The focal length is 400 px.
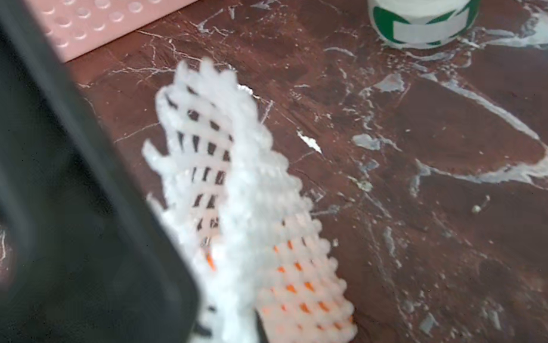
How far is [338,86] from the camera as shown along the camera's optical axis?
0.217m

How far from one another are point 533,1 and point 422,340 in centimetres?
15.7

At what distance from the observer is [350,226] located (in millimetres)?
197

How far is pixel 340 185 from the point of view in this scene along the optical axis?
203 mm

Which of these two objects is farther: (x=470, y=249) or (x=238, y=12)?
(x=238, y=12)

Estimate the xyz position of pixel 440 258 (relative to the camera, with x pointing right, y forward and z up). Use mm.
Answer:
(67, 184, -31)

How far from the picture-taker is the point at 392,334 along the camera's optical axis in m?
0.181

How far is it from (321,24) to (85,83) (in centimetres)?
16.5

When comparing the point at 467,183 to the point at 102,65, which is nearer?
the point at 467,183

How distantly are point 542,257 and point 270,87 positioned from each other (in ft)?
0.454

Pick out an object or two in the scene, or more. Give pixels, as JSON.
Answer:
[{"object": "orange", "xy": [289, 281]}, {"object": "foam net", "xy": [239, 181]}]

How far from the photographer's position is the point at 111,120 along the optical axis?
0.249 m

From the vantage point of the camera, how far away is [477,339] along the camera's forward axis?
17.5cm

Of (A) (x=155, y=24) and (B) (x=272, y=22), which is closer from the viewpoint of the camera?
(B) (x=272, y=22)

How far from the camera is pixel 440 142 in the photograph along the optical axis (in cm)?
19.7

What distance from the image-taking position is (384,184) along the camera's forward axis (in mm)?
197

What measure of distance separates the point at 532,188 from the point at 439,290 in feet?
0.181

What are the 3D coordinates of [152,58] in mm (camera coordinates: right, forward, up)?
(-82, 256, 71)
